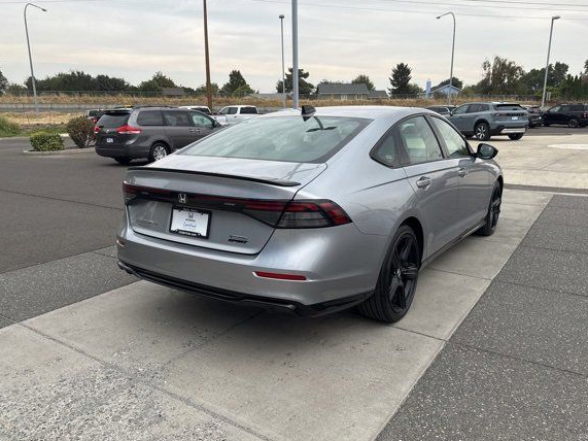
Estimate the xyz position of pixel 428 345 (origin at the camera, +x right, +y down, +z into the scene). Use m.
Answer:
(0.91, 0.84, 3.42)

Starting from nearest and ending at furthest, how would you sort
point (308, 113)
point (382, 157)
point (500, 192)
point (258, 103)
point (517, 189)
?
point (382, 157) < point (308, 113) < point (500, 192) < point (517, 189) < point (258, 103)

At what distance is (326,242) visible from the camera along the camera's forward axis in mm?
2959

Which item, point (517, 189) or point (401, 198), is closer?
point (401, 198)

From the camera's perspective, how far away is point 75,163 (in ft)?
50.4

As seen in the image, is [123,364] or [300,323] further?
[300,323]

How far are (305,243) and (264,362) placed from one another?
86 centimetres

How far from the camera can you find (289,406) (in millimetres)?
2743

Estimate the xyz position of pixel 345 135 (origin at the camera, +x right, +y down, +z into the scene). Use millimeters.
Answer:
(372, -613, 3659)

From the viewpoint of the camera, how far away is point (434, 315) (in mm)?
3899

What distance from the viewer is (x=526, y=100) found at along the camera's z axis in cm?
7736

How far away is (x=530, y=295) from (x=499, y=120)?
772 inches

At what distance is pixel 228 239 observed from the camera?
306 cm

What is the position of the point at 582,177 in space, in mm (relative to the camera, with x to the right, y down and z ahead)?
(5924, -878, 10346)

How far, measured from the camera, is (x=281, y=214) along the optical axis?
2.90m

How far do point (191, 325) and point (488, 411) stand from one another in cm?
209

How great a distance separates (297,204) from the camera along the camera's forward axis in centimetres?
289

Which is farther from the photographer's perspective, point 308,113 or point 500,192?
point 500,192

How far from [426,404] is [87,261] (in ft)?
12.6

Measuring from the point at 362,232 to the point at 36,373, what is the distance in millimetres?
2156

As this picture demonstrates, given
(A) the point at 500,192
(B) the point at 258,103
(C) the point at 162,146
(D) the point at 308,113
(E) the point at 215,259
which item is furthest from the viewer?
(B) the point at 258,103

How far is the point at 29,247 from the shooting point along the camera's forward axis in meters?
5.74

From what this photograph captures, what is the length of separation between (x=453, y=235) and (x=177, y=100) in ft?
202
